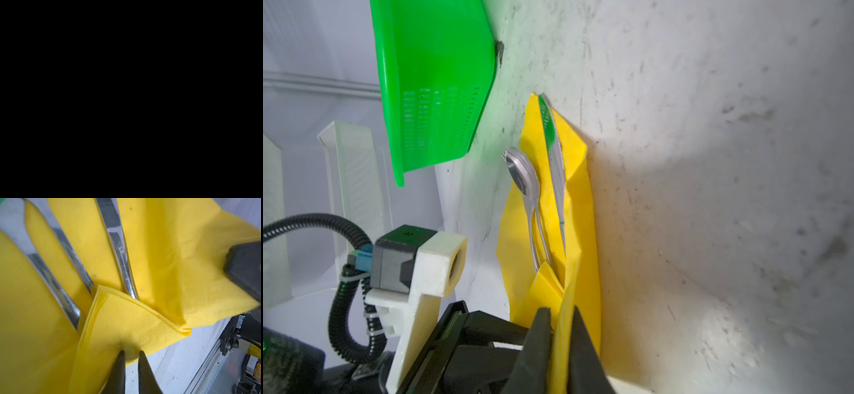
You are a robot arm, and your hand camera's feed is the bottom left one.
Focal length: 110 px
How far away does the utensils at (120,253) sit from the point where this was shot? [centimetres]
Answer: about 7.7 cm
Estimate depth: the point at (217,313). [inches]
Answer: about 3.0 in
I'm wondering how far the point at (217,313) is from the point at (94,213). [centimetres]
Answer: about 10.0 cm
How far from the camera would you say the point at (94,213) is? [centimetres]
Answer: about 6.5 cm
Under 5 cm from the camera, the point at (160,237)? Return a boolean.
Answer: false
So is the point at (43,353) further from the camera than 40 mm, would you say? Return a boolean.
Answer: true
